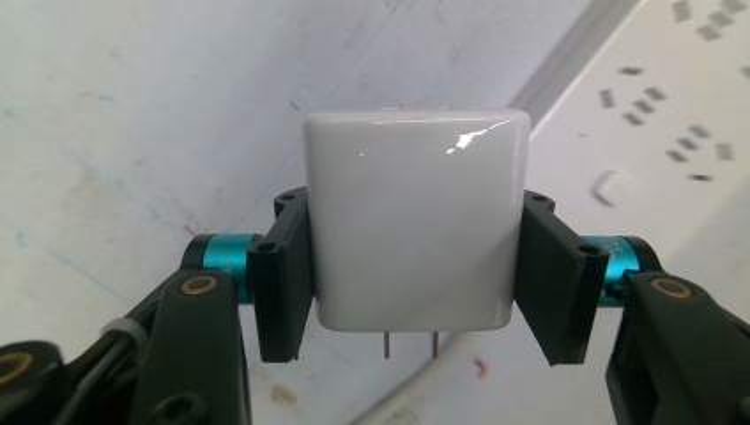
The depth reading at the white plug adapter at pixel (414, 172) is eight centimetres.
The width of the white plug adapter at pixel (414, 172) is five centimetres.
